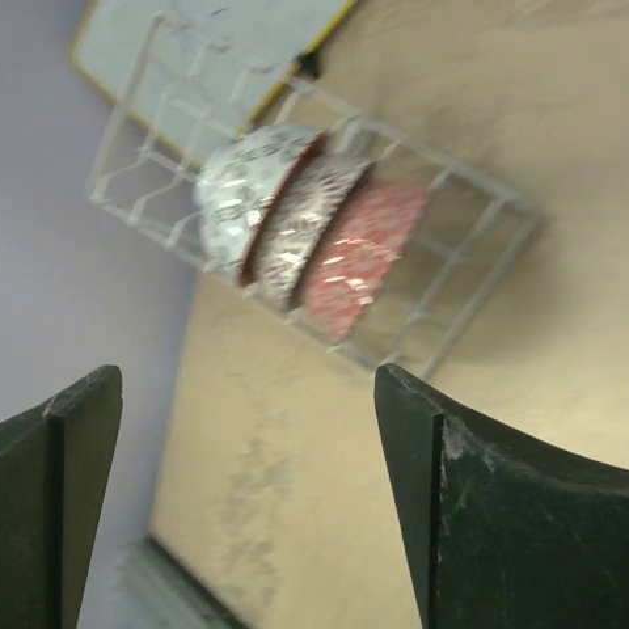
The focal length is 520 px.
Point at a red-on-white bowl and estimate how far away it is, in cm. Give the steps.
Pixel: (363, 245)
Edges: (316, 320), (402, 181)
Size in the image = √((402 - 316)² + (320 - 181)²) = 163 px
Real size ≈ 9.7 cm
Distance = focal length × real size / size in the image = 520 × 9.7 / 163 = 30.9 cm
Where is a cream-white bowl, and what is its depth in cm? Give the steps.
Pixel: (240, 180)
Edges: (203, 245), (286, 124)
Size in the image = √((286 - 203)² + (245 - 124)²) = 147 px
Real size ≈ 9.1 cm
Distance = focal length × real size / size in the image = 520 × 9.1 / 147 = 32.2 cm
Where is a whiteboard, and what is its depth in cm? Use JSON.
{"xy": [270, 29], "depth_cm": 53.4}
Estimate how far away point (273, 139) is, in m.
0.30
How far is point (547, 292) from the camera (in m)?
0.33
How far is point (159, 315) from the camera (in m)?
0.70
